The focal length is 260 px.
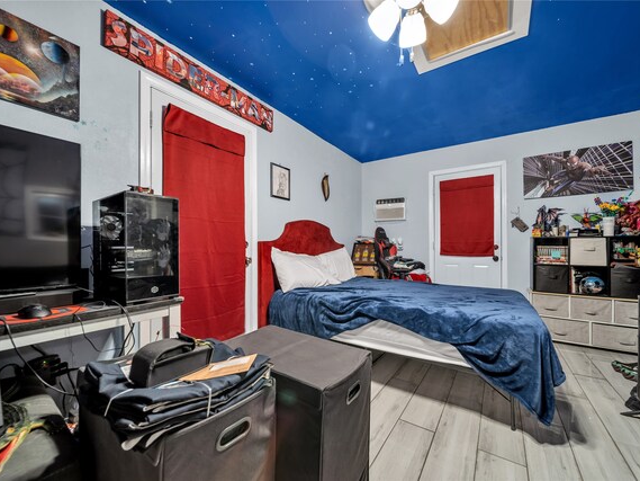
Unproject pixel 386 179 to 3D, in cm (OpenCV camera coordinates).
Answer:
(114, -102, 440)

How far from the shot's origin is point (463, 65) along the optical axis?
211 centimetres

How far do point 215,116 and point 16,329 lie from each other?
187cm

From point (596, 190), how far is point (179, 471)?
14.2ft

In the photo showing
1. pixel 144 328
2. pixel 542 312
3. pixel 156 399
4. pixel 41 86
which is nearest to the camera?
pixel 156 399

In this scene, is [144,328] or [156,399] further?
[144,328]

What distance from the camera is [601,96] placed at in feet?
8.08

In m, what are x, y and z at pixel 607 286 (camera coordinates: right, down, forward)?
(2.99, 0.48, 2.58)

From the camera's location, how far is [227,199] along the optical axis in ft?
7.57

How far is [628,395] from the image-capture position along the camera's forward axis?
176 cm

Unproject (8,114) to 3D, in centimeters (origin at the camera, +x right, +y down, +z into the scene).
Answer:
(-147, -60, 133)

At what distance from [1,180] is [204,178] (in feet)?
3.47

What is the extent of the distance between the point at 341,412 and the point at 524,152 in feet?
12.9

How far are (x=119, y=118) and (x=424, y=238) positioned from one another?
3.77 meters

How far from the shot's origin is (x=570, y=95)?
96.7 inches

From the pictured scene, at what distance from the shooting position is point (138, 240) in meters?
1.41

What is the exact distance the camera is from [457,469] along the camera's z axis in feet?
4.06

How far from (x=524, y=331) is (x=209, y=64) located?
292cm

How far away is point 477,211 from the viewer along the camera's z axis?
11.8 feet

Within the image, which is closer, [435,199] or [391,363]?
[391,363]

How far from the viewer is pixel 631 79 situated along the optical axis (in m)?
2.20

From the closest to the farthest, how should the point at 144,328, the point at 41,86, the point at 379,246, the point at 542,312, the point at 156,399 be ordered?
the point at 156,399 < the point at 41,86 < the point at 144,328 < the point at 542,312 < the point at 379,246

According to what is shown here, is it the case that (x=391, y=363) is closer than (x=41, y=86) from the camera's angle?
No
